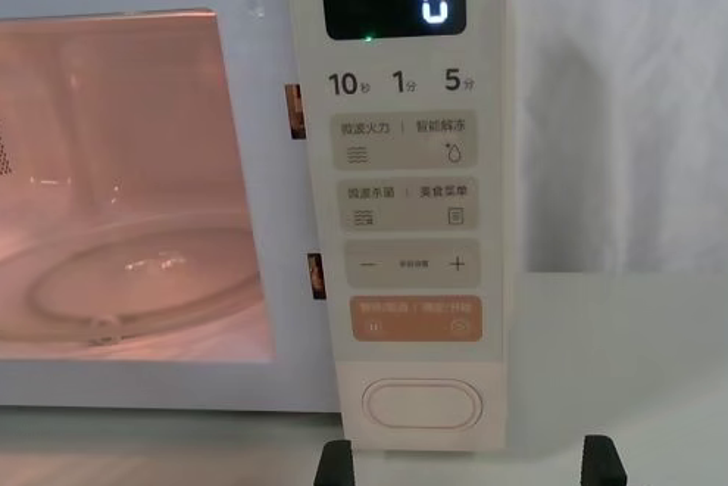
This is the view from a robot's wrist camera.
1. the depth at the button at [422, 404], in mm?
278 mm
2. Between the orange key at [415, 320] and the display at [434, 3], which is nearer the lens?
the display
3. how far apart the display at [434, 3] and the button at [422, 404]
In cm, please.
17.6 cm
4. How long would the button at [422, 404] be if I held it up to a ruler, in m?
0.057 m
